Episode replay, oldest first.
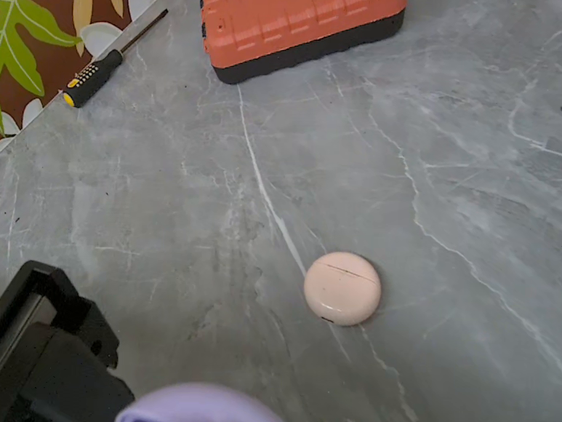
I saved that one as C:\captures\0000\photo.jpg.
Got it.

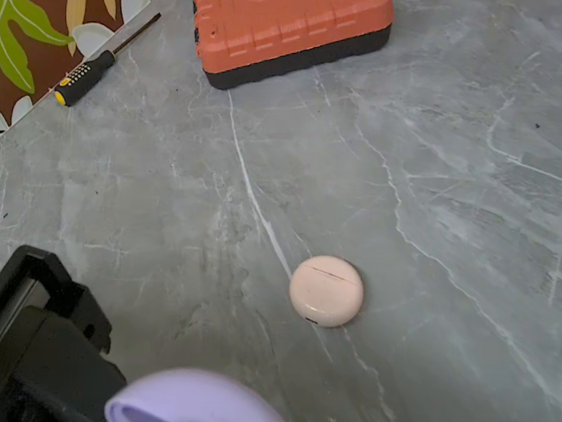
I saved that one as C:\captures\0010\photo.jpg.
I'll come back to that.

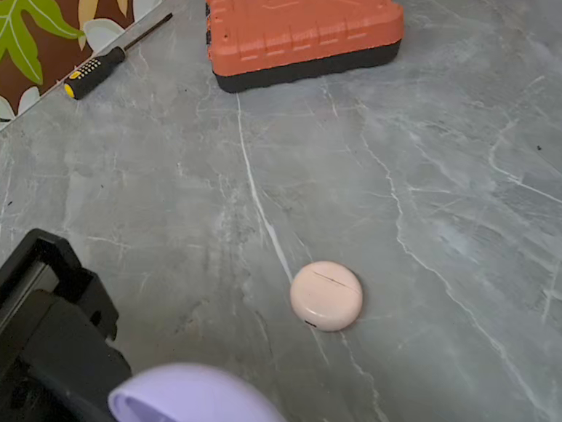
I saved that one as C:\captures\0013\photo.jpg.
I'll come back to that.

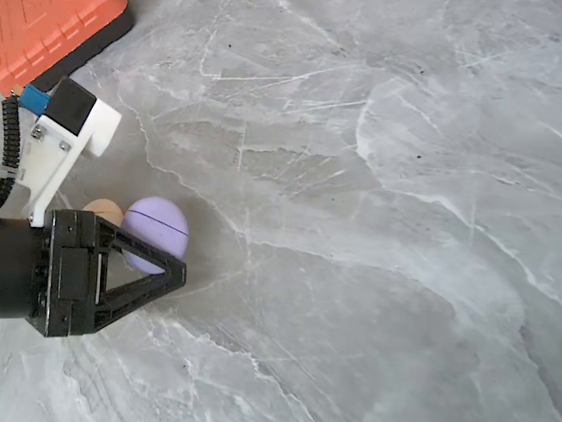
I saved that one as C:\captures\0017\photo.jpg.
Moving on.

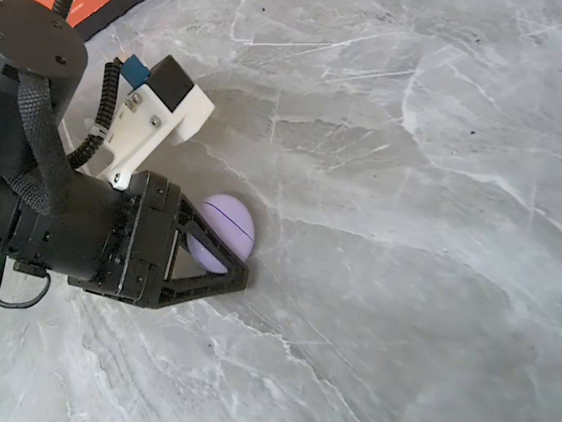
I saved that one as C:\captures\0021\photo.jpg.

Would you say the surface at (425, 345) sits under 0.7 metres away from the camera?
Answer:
yes
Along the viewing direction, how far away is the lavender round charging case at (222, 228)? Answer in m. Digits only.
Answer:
0.340
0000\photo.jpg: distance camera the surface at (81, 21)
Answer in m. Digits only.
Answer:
0.656
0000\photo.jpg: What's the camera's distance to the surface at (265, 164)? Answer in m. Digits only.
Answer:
0.460
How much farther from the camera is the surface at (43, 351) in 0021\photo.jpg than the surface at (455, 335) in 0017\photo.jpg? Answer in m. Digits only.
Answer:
0.050
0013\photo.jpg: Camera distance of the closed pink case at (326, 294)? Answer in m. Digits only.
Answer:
0.374
